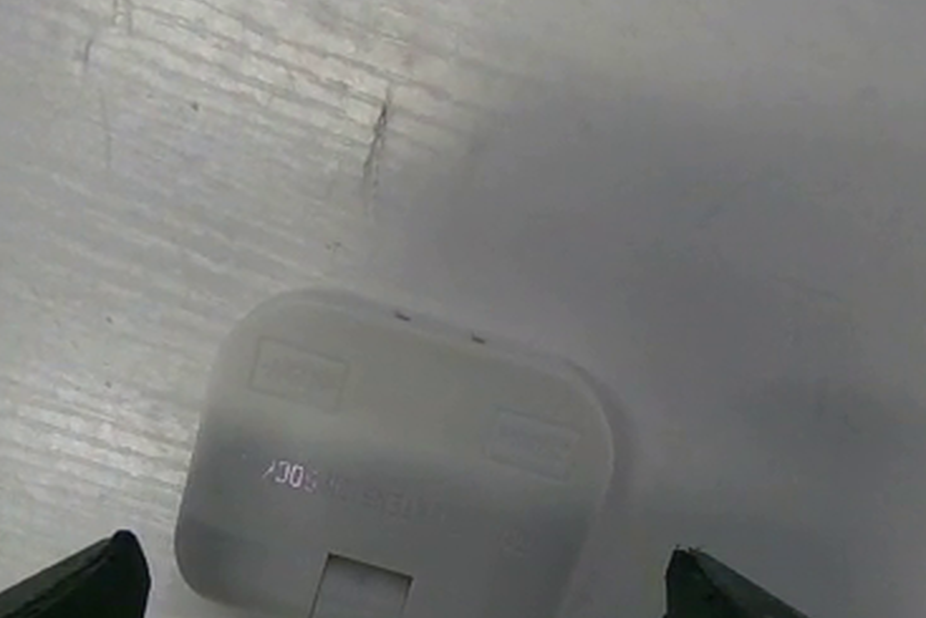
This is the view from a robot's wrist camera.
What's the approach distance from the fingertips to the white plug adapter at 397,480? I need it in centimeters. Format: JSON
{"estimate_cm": 1.5}
